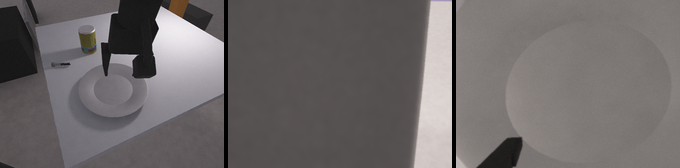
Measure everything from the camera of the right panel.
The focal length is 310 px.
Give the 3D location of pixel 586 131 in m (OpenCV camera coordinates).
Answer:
(0.017, 0.044, 0.289)

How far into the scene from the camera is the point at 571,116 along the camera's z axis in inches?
11.00

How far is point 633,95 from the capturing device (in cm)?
27.3

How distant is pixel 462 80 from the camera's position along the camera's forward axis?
0.245 metres

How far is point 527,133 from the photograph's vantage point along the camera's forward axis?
11.24 inches

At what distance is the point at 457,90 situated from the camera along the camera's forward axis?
0.248 meters

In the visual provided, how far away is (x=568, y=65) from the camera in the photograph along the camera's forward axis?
0.837 feet

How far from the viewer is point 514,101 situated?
268 mm

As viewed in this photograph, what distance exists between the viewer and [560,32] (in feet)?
0.792

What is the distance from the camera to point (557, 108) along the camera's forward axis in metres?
0.275
